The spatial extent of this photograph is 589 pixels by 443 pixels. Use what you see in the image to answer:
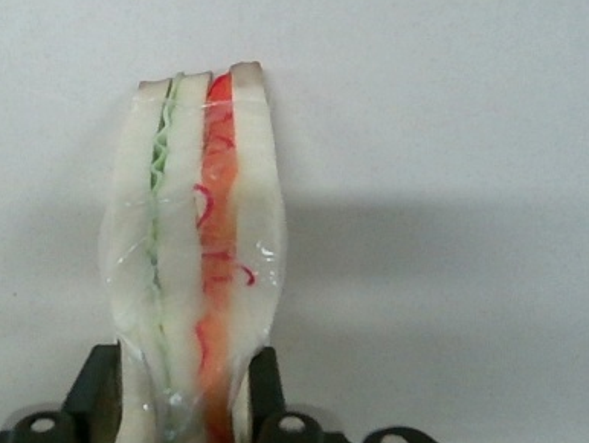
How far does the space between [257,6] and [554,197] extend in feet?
0.445

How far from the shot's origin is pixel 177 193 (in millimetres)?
165

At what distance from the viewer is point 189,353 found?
0.151 meters

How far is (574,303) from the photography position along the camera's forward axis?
0.817 feet

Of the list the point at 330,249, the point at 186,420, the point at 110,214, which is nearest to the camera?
the point at 186,420

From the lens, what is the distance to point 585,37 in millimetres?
231

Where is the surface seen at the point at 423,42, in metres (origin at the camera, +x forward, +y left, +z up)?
(0.222, -0.047, 0.067)

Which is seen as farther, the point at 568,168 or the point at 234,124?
the point at 568,168

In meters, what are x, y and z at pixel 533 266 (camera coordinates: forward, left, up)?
(0.244, -0.093, -0.017)

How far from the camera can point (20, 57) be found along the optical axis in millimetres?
199

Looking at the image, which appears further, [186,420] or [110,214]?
[110,214]

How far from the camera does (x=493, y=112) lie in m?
0.231

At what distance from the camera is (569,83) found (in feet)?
0.766

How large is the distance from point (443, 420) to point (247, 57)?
0.533 feet

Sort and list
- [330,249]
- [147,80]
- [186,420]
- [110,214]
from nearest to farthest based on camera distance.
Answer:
[186,420]
[110,214]
[147,80]
[330,249]

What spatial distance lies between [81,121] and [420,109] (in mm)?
126

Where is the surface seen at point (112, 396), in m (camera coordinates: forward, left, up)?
(0.145, 0.045, -0.043)

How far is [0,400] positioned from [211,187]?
130 millimetres

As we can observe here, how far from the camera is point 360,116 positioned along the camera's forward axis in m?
0.223

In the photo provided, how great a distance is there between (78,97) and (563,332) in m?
0.209

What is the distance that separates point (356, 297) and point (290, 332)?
2.9 cm

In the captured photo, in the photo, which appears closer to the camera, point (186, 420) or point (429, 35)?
point (186, 420)

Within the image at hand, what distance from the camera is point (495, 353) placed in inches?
9.74
